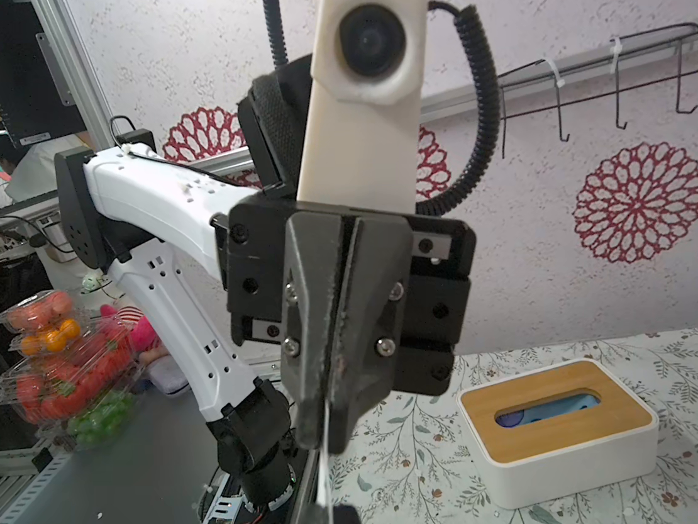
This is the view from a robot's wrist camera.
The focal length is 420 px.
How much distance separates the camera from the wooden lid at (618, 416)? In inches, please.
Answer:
That's 18in.
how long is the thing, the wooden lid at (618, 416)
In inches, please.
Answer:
Best guess, 7in.
